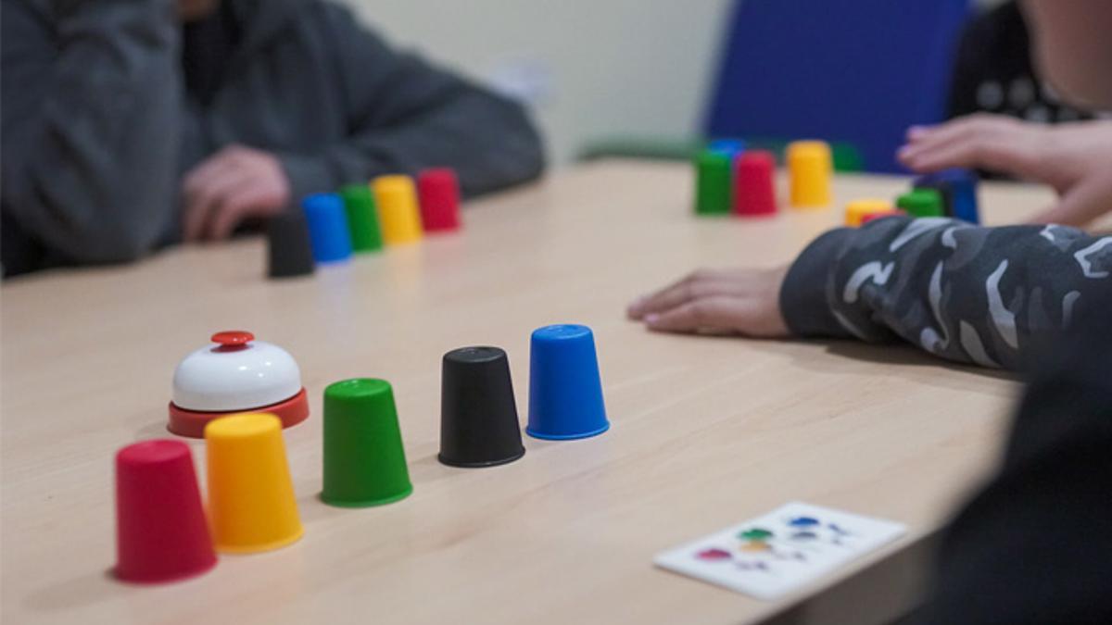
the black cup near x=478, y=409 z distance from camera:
96 centimeters
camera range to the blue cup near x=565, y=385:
99 centimeters
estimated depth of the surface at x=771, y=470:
93 centimeters
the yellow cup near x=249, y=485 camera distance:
88 centimeters
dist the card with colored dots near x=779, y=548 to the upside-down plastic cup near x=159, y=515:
25 centimeters
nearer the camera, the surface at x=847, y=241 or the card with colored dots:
the card with colored dots
